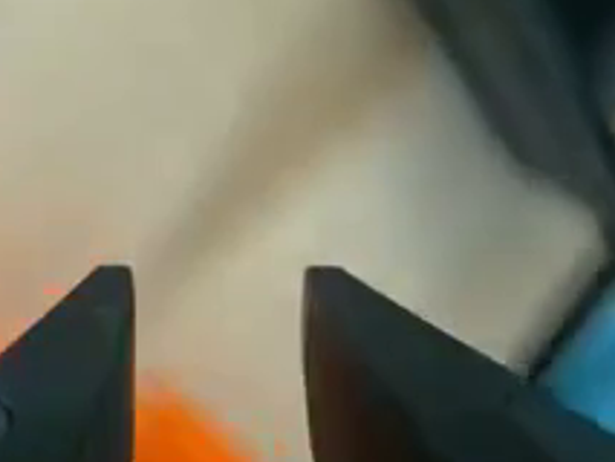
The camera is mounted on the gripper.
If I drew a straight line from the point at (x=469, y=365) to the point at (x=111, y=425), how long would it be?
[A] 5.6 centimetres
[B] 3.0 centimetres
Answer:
[B]
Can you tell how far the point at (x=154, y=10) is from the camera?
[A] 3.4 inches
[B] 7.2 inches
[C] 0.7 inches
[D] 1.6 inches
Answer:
[B]
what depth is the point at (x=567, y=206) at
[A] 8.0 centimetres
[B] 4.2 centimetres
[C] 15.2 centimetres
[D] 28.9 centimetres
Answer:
[D]
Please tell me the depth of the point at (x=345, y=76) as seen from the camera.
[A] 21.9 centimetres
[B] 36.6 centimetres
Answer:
[A]
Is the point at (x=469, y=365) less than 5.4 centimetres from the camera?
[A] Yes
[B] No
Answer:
[B]
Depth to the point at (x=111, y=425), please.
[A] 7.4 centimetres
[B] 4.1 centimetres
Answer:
[A]
